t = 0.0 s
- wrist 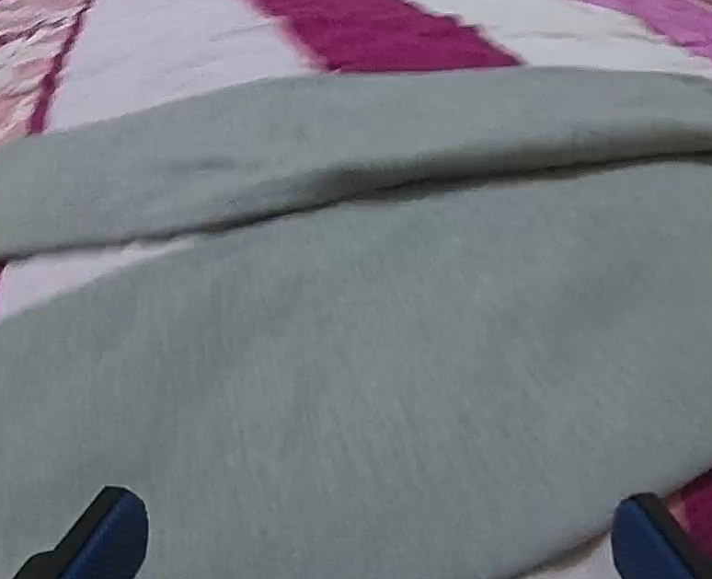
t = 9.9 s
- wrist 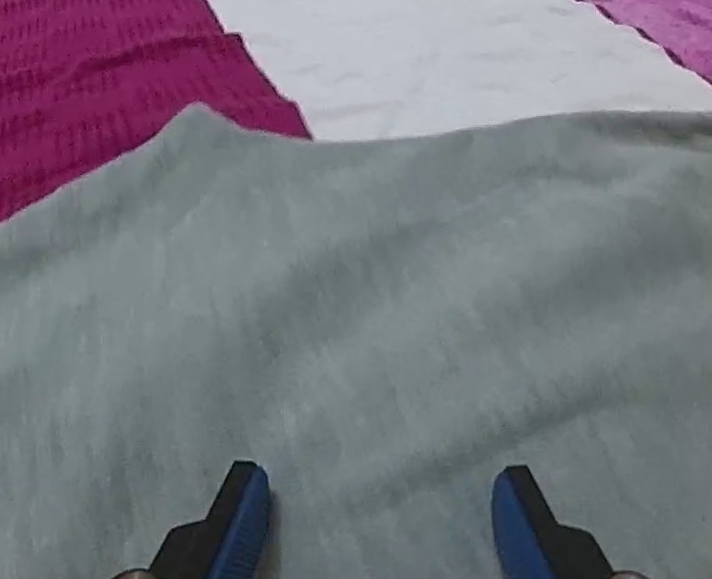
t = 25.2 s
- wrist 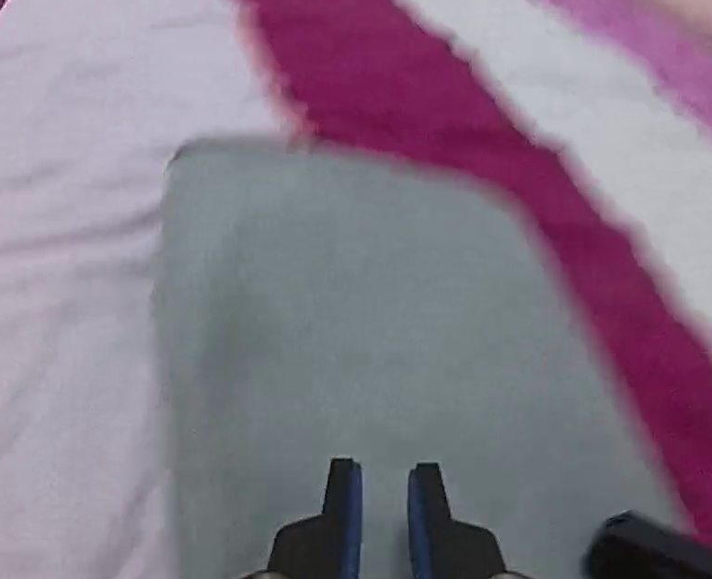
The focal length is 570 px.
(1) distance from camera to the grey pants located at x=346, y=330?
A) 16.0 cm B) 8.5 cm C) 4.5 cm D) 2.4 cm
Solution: A
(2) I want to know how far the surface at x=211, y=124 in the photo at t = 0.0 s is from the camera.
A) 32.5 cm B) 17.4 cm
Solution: A
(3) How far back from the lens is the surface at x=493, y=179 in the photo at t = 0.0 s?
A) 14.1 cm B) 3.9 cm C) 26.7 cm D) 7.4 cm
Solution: C
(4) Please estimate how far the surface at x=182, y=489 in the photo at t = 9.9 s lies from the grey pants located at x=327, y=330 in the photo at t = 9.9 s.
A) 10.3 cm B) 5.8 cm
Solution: B
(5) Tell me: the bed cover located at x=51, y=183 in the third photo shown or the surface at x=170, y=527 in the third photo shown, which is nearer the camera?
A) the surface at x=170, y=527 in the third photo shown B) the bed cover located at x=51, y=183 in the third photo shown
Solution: A
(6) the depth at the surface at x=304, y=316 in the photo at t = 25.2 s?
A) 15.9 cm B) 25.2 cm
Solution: A
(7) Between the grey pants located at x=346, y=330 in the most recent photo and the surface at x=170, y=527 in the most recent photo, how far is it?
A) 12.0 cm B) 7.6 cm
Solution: B
